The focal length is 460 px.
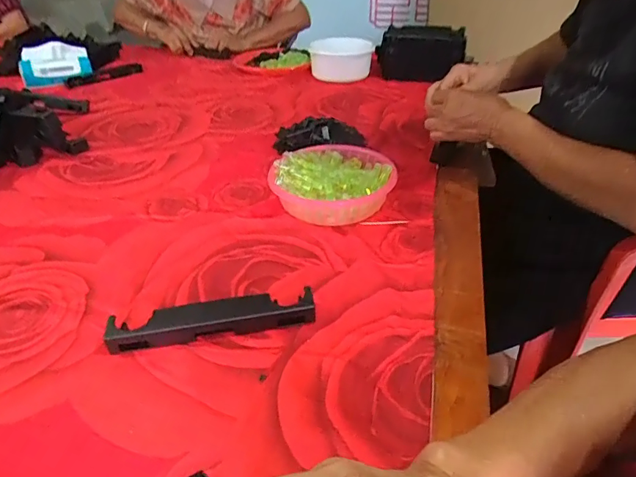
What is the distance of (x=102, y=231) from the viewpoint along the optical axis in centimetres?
59.1

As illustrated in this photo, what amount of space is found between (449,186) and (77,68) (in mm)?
908

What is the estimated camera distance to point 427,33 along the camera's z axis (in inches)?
43.60

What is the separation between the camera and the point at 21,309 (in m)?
0.475

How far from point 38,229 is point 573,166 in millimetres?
676

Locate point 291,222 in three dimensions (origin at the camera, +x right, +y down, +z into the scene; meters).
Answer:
(-0.035, -0.021, 0.600)

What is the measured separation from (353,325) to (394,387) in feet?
0.253

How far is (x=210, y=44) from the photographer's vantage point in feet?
4.184

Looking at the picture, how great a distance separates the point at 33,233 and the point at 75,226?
0.159ft

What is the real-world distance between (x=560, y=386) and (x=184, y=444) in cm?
28.2

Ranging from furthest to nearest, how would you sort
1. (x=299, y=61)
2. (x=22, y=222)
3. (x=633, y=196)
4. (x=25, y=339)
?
(x=299, y=61) > (x=22, y=222) > (x=633, y=196) > (x=25, y=339)

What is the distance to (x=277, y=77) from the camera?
3.510ft

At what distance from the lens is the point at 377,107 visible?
986 millimetres

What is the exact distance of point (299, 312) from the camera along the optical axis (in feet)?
1.451

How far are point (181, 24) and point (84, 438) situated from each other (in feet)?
4.030

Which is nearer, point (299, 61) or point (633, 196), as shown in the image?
point (633, 196)

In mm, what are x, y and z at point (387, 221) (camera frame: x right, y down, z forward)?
(90, -22, 600)

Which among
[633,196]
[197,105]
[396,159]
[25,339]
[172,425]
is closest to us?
[172,425]

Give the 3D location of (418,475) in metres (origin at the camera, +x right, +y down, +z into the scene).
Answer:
(0.057, 0.135, 0.263)

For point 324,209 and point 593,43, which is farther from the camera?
point 593,43

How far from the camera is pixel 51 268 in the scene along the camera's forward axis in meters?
0.530

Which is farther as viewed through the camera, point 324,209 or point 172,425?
point 324,209

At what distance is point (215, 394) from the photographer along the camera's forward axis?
1.292 ft
